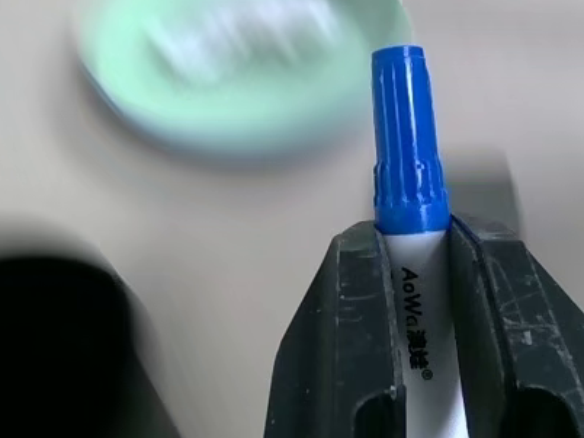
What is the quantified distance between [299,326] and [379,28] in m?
0.302

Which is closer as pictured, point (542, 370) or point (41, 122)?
point (542, 370)

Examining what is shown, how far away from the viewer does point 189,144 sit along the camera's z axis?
0.316 metres

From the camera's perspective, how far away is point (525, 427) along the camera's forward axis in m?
0.062

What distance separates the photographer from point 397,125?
0.099m

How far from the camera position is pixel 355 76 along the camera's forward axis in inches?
12.99

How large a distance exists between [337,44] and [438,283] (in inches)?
10.74

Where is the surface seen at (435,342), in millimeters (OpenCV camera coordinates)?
(24, 20, 95)

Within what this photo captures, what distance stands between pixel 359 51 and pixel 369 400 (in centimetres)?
30.4

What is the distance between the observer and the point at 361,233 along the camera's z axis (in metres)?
0.095

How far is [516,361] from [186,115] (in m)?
0.277

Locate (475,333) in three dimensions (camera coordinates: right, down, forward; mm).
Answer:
(24, 15, 74)

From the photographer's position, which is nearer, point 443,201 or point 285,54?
point 443,201

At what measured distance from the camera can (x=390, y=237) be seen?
96mm

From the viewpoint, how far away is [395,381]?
0.061 m

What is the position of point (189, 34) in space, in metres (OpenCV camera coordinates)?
(-0.062, -0.112, 0.348)

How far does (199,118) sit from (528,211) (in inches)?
7.17

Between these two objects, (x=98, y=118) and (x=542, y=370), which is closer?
(x=542, y=370)

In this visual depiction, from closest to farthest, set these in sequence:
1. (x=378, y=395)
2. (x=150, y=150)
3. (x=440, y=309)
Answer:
(x=378, y=395) → (x=440, y=309) → (x=150, y=150)

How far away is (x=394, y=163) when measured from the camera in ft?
0.320

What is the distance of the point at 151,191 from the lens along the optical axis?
303 millimetres

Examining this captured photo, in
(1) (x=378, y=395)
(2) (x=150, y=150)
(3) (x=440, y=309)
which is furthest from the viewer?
(2) (x=150, y=150)

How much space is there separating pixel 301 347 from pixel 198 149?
0.839 ft
